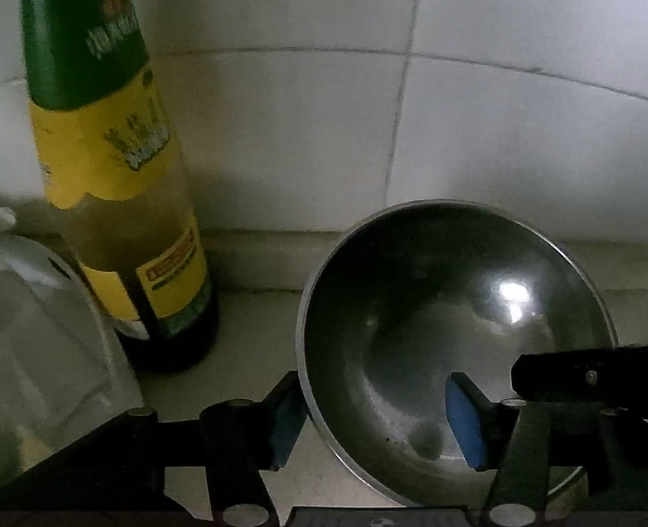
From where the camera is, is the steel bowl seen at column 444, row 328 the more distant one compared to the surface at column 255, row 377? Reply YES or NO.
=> NO
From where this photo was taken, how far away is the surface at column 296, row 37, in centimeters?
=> 19.6
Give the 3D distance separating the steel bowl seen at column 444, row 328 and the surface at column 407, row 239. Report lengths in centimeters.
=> 3.8
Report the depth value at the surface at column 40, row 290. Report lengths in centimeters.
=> 22.9
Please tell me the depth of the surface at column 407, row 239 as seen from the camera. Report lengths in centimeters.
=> 16.4
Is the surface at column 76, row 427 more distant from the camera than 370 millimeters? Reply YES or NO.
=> NO
